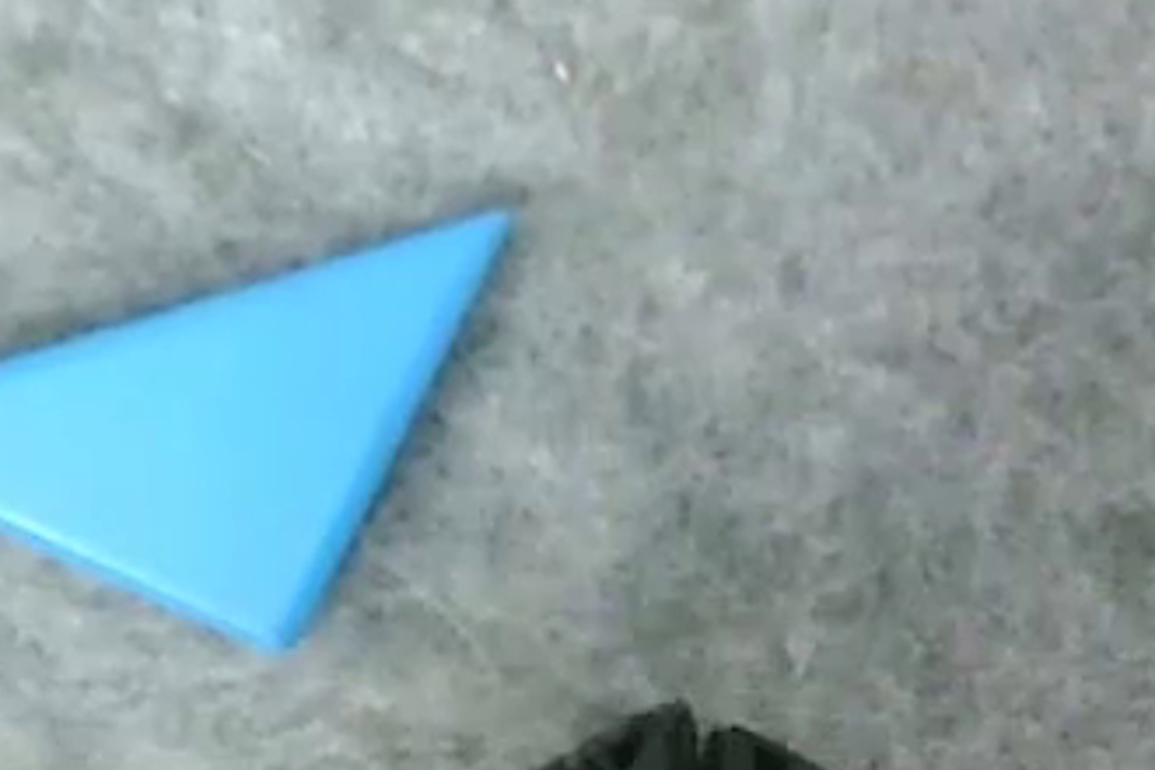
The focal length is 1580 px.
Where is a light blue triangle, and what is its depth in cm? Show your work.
Pixel: (194, 456)
Edge pixels: (153, 314), (254, 646)
Span in pixels = sqrt((254 - 153)^2 + (646 - 314)^2) = 347 px
True span ≈ 2.3 cm
Distance = focal length * true span / span in pixels = 1580 * 2.3 / 347 = 10.5 cm
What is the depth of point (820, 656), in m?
0.12
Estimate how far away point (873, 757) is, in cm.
12.4
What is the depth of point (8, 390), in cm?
10.5
